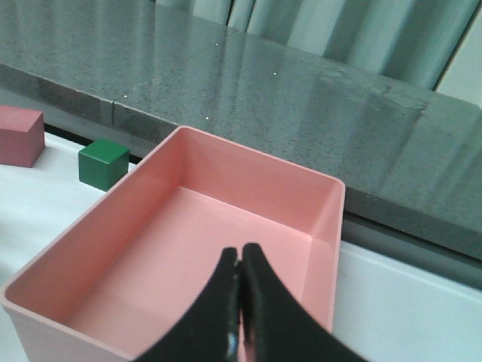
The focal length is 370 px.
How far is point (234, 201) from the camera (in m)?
0.55
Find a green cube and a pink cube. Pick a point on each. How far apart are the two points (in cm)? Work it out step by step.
Green cube: at (104, 158), depth ~ 50.6 cm
Pink cube: at (22, 139), depth ~ 50.4 cm
Difference across the image ~ 11.1 cm
Depth difference = 50.6 - 50.4 = 0.2 cm
Distance = sqrt(difference across the image**2 + depth difference**2) = sqrt(11.1**2 + 0.2**2) = 11.1 cm
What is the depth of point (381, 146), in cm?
63.9
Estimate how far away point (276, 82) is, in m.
0.79
